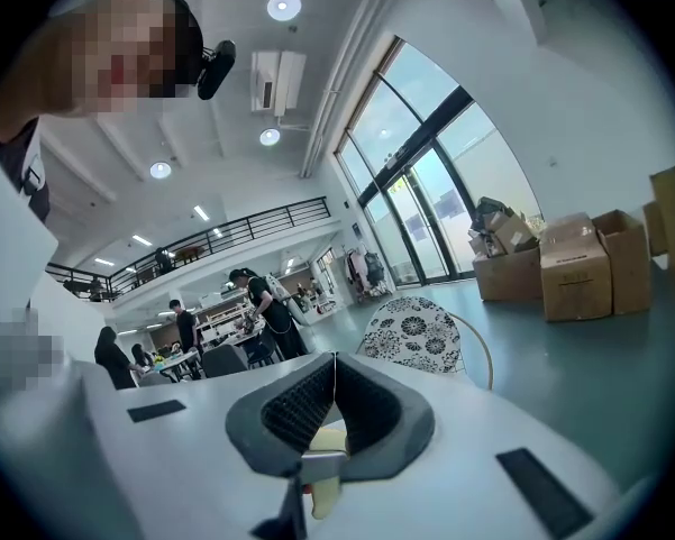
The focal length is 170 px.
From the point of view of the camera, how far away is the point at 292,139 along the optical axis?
4.495m

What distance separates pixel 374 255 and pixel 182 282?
16.293ft

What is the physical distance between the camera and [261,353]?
196.4cm

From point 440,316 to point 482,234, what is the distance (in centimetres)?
179.9

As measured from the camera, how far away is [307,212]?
5151 mm

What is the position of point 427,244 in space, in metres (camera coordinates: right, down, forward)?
(1.794, -0.516, 3.160)

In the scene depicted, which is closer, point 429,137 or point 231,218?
point 429,137

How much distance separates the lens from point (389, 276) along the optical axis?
4.304m

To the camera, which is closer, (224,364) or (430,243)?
(224,364)

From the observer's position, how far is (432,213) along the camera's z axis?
280.7 centimetres

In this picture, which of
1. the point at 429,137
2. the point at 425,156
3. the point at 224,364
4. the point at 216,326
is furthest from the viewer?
the point at 216,326

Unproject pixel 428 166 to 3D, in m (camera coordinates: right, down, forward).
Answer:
(1.594, -1.803, 2.508)

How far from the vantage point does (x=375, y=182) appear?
3649mm

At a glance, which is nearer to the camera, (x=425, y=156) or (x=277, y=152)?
(x=425, y=156)

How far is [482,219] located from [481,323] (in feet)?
3.897

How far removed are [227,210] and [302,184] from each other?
2530 millimetres

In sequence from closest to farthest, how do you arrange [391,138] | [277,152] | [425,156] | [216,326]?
[425,156] < [391,138] < [216,326] < [277,152]

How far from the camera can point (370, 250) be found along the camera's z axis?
4308 millimetres

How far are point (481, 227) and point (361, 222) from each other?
299.6 cm

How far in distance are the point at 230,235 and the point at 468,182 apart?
5.495 m

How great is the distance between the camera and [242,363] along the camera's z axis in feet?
4.327

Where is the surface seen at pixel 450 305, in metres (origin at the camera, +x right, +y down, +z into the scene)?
(1.556, 0.491, 2.067)

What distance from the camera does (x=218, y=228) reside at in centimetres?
419.8
